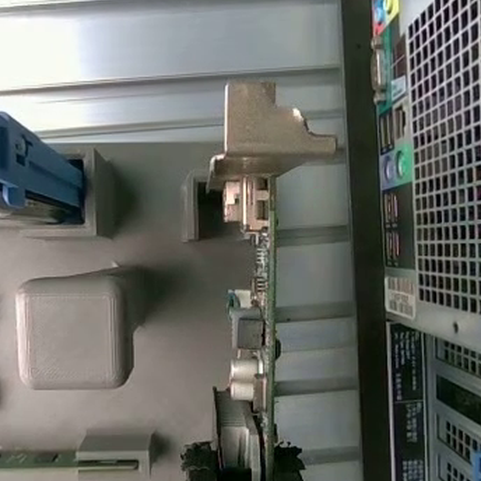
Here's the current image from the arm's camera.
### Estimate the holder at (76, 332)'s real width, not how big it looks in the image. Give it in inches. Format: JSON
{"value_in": 1.1}

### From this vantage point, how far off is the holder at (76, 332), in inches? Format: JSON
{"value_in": 5.6}

